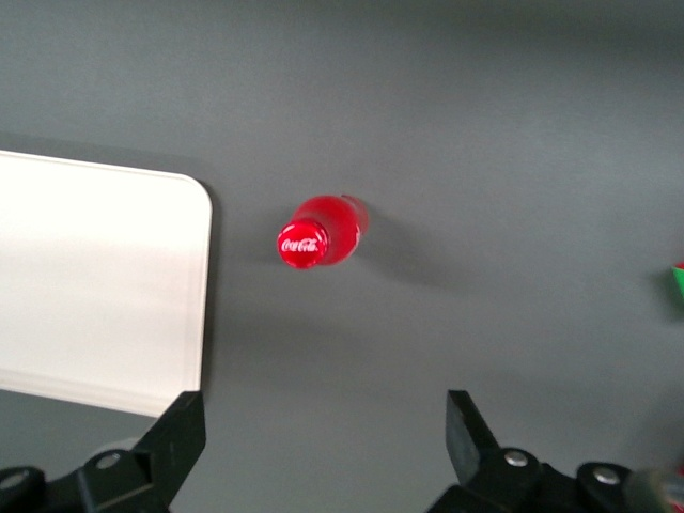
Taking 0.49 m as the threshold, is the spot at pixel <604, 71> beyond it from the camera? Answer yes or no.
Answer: no
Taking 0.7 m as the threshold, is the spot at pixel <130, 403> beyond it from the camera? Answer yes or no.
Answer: no
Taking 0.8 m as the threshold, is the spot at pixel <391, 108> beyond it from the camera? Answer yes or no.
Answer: no
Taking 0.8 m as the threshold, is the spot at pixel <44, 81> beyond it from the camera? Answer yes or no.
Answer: no
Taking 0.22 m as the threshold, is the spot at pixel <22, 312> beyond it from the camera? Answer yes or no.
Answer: yes
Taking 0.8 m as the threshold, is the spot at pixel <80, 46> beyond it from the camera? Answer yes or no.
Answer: no
